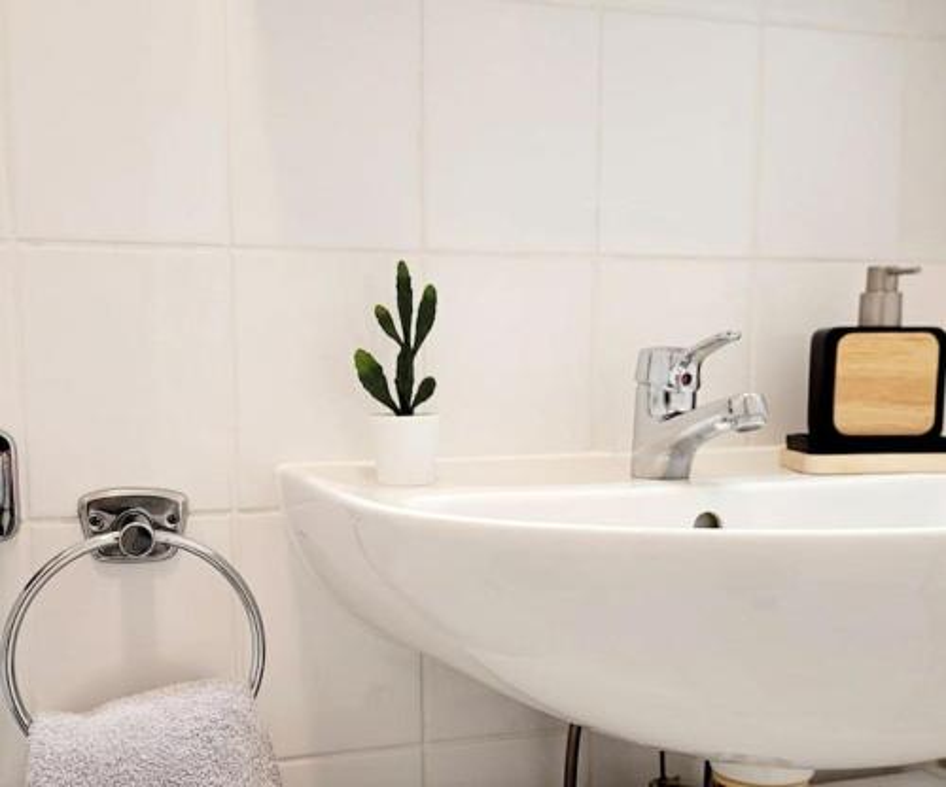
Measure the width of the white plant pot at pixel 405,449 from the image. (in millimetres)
50 mm
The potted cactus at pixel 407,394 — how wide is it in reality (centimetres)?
5.2 cm
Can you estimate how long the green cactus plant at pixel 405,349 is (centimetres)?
11.0 cm
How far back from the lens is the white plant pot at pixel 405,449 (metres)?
1.021 m
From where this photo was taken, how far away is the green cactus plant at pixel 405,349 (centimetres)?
102.8 cm
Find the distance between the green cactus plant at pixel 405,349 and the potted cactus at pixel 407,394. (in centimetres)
3.4 cm
